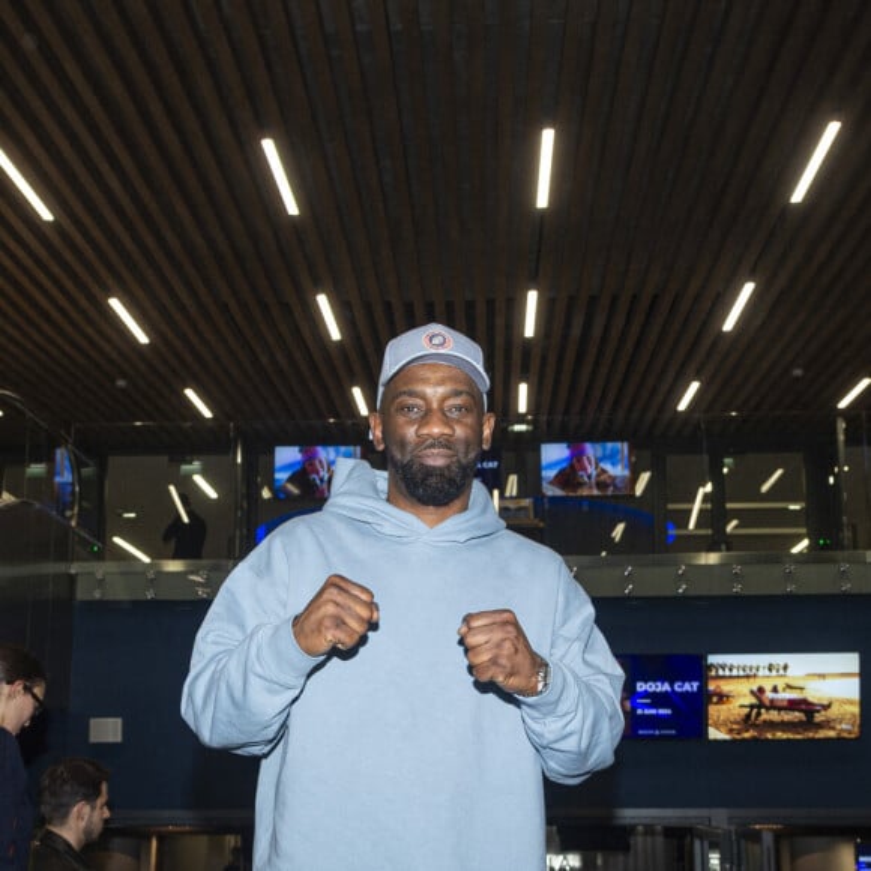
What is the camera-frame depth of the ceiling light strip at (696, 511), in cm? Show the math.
Edge pixels: (702, 486), (690, 530)
Actual size across the view ≈ 34.6 cm
Apparent size = √((702 - 690)² + (530 - 486)²) = 46 px
Focal length ≈ 1370 px
Depth = focal length · actual size / apparent size = 1370 · 34.6 / 46 = 1030.5 cm
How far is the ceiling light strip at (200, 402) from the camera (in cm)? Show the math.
Edge pixels: (186, 387), (211, 419)
Actual size across the view ≈ 36.3 cm
Apparent size = √((211 - 186)² + (419 - 387)²) = 41 px
Depth = focal length · actual size / apparent size = 1370 · 36.3 / 41 = 1213.0 cm
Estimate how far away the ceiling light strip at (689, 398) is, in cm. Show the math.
Edge pixels: (698, 380), (678, 412)
Actual size across the view ≈ 33.2 cm
Apparent size = √((698 - 678)² + (412 - 380)²) = 38 px
Depth = focal length · actual size / apparent size = 1370 · 33.2 / 38 = 1196.9 cm
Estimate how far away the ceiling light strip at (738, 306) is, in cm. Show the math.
Edge pixels: (752, 280), (724, 333)
Actual size across the view ≈ 42.1 cm
Apparent size = √((752 - 724)² + (333 - 280)²) = 60 px
Depth = focal length · actual size / apparent size = 1370 · 42.1 / 60 = 961.3 cm
